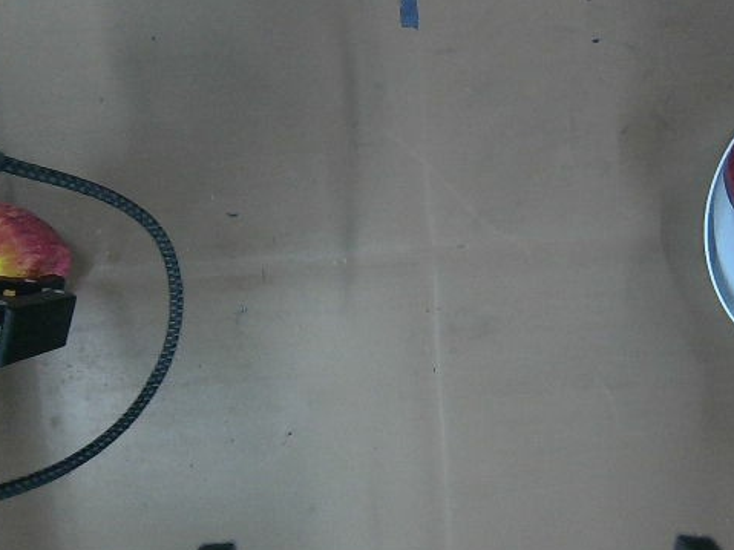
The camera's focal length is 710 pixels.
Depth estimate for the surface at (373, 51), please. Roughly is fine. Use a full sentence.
The surface at (373, 51) is at a depth of 423mm.
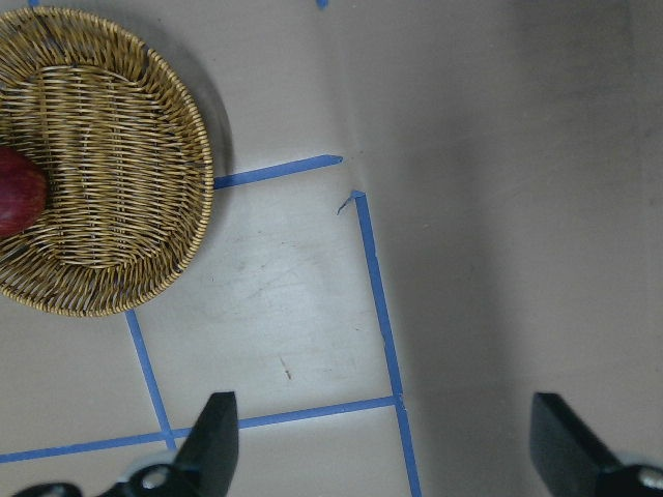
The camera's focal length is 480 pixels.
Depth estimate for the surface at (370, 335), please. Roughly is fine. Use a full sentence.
The surface at (370, 335) is at a depth of 443mm.
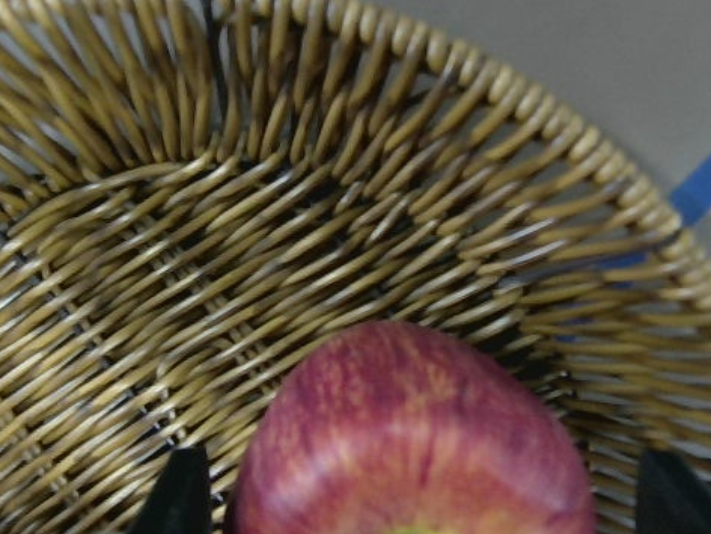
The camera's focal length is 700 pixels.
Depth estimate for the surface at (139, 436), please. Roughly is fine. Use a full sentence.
The surface at (139, 436) is at a depth of 173mm.
